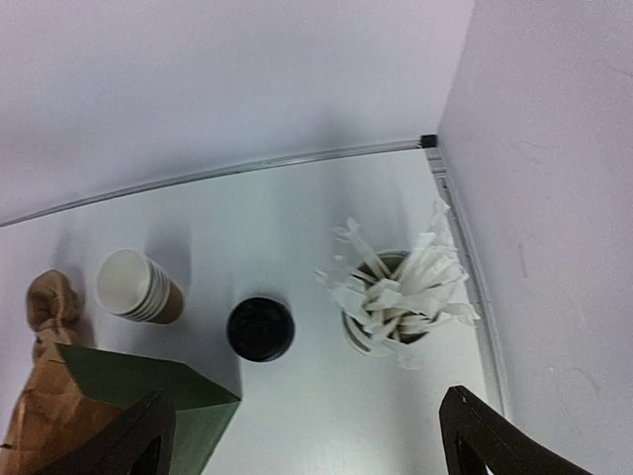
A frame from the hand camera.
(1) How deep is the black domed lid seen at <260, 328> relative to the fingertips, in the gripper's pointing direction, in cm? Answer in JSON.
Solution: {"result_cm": 28.4}
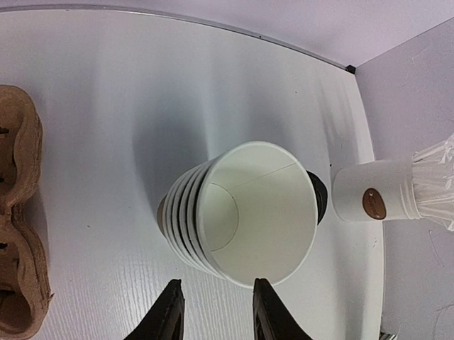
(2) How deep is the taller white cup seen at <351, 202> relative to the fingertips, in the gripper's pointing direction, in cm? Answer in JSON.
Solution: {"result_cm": 23.7}
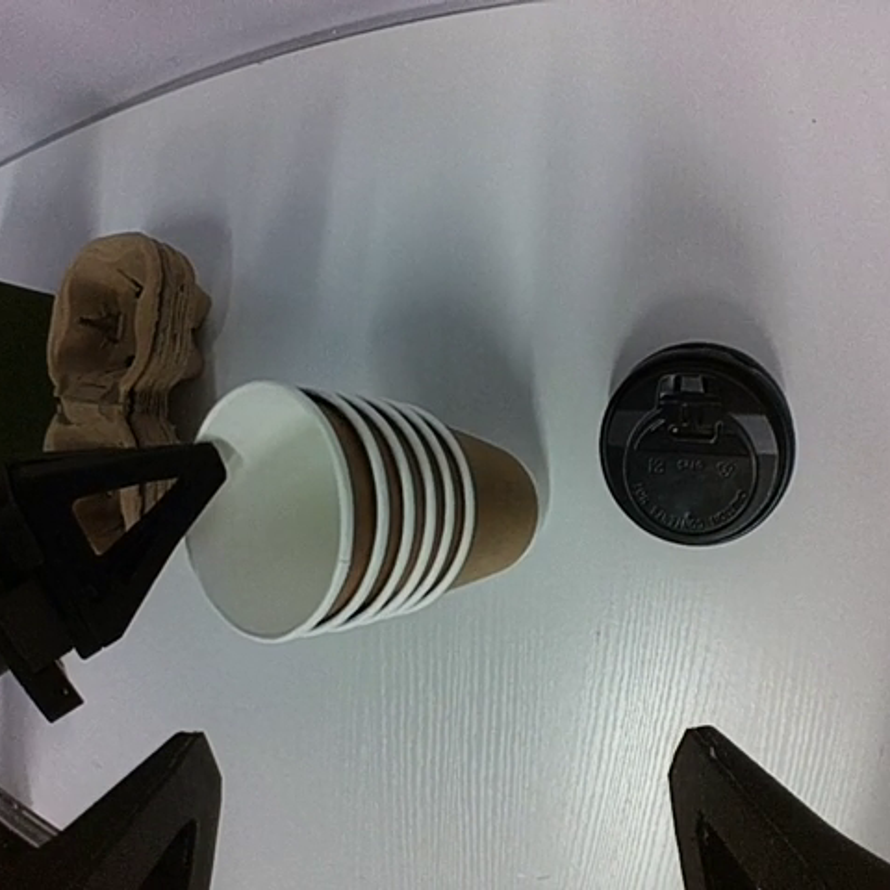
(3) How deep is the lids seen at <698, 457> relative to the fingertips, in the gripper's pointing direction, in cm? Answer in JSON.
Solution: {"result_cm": 17.2}
